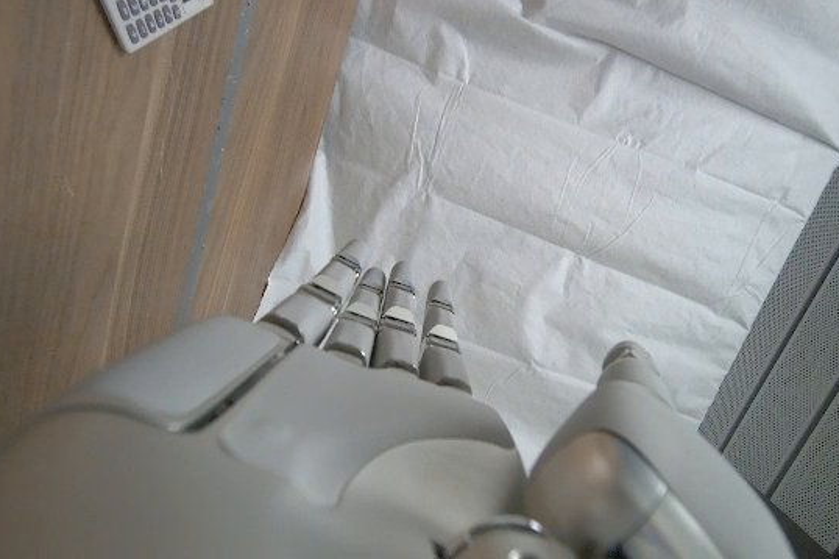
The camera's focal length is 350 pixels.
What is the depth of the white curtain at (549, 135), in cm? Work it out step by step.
True size ≈ 85.3 cm
Edge pixels: (353, 32), (785, 260)
Size in pixels = √((785 − 353)² + (260 − 32)²) = 488 px
Depth = focal length × true size ÷ size in pixels = 350 × 85.3 ÷ 488 = 61.2 cm
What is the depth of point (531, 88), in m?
0.565
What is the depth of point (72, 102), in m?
0.204
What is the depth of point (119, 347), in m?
0.312
